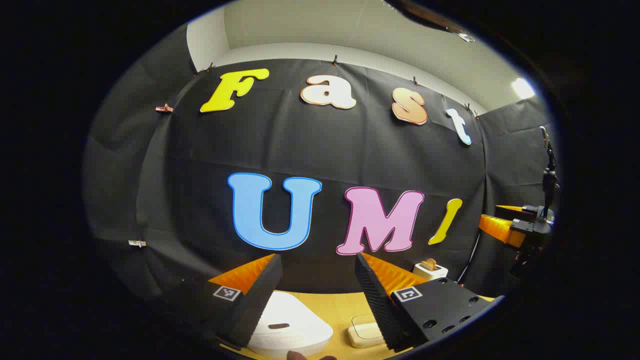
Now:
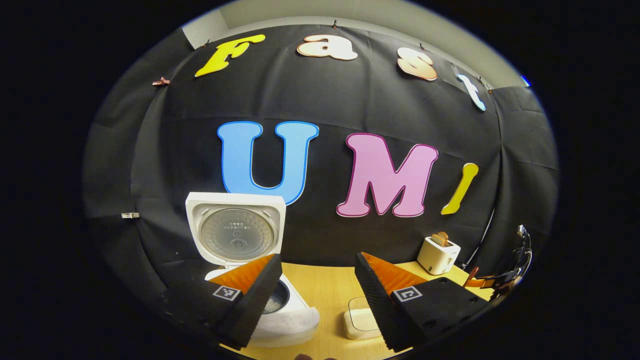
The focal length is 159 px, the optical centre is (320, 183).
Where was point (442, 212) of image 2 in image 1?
[429, 242]
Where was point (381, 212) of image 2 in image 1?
[374, 249]
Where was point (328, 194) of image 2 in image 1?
[329, 237]
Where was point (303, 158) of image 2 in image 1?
[308, 210]
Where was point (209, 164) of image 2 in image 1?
[219, 209]
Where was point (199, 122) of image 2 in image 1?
[207, 166]
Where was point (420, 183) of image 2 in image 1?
[408, 223]
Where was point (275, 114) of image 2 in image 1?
[283, 169]
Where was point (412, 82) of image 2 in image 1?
[404, 128]
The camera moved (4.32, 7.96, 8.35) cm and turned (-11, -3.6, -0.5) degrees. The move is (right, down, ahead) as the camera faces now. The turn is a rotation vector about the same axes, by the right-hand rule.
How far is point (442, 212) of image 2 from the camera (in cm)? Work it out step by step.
In image 1: (429, 242)
Lens distortion: too large to triangulate
Estimated depth ≈ 53.1 cm
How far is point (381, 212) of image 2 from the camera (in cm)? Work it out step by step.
In image 1: (374, 249)
Lens distortion: too large to triangulate
Estimated depth ≈ 52.5 cm
